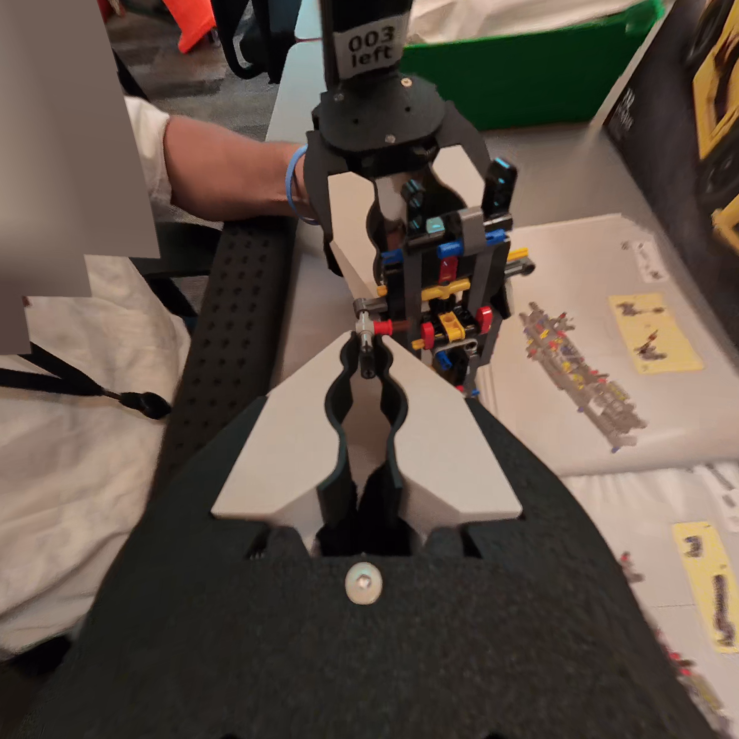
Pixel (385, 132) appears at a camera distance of 0.173 m.
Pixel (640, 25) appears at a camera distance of 0.312 m.
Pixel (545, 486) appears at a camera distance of 0.069 m.
